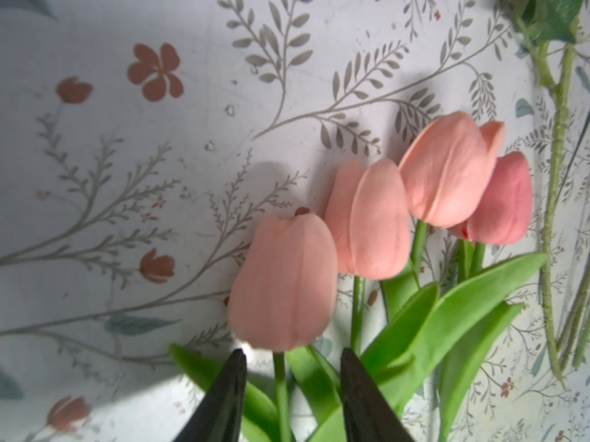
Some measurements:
Question: which way to nudge the arm for the salmon tulip at (447, 163), left or right
Answer in JSON.
Answer: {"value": "right"}

Question: alignment move for the salmon-pink tulip at (366, 212) (cm)? Answer in JSON. Count right and down as positive.
Answer: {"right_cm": 2.5, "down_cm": -5.2}

Question: Still short of the salmon tulip at (447, 163) after the jaws advance 6 centimeters straight ahead? Answer in JSON.
Answer: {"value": false}

Question: Along the approach direction, how far must the gripper still advance to reach the salmon-pink tulip at (366, 212) (cm)? Answer in JSON.
Answer: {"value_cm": 1.4}

